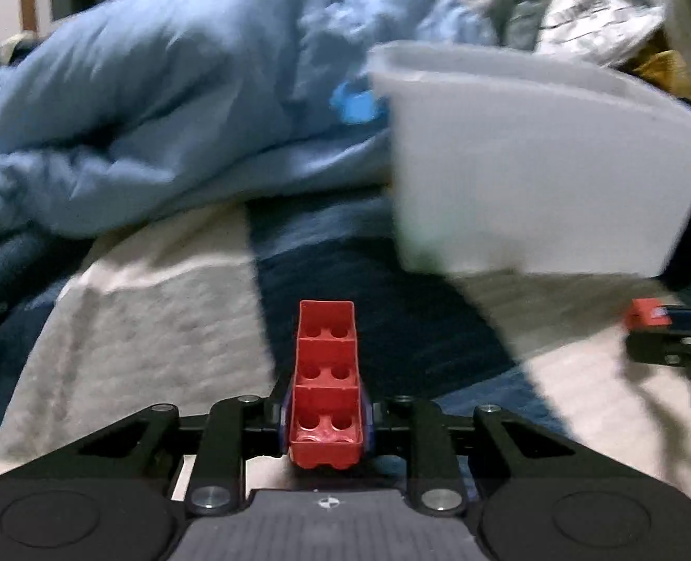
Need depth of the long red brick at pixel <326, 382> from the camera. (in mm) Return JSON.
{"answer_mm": 137}
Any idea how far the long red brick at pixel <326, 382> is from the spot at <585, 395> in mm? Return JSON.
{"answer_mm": 145}
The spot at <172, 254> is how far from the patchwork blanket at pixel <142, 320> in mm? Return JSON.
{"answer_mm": 72}
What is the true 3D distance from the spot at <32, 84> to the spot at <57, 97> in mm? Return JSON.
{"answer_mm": 31}
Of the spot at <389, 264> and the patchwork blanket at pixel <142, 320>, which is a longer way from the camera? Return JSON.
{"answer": "spot at <389, 264>"}
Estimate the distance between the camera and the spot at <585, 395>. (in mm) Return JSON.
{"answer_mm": 176}
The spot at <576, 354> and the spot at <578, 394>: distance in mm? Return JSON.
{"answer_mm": 32}
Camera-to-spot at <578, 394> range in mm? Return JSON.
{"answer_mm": 178}
